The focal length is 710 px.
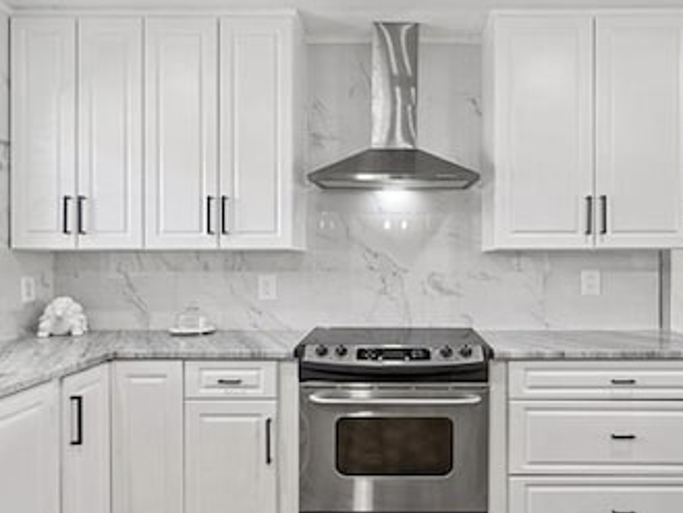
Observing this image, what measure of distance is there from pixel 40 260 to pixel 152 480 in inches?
51.4

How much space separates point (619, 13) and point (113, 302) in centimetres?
280

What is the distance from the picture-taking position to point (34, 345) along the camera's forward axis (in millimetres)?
2934

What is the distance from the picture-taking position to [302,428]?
2.91 meters

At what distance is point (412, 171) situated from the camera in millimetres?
3203

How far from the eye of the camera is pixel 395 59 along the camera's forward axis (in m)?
3.48

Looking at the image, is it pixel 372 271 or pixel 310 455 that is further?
pixel 372 271

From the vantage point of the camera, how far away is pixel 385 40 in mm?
3469

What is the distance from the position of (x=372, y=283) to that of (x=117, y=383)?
4.63 ft

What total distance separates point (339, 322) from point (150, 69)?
155cm

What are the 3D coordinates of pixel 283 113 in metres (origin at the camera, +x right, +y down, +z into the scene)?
(-0.27, -0.66, 3.25)

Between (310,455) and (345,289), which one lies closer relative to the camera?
(310,455)

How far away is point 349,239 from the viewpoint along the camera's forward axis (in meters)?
3.68

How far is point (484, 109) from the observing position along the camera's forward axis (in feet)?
11.6

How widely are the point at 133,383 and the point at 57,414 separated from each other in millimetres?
482

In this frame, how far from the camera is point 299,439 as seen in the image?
291 centimetres

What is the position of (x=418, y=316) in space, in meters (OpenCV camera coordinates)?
(0.39, 0.31, 3.68)

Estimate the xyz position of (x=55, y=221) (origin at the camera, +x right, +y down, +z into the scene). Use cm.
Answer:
(-133, -16, 321)

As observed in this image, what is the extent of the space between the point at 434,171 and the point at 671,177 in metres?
1.07

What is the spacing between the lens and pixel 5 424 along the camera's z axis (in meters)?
2.06
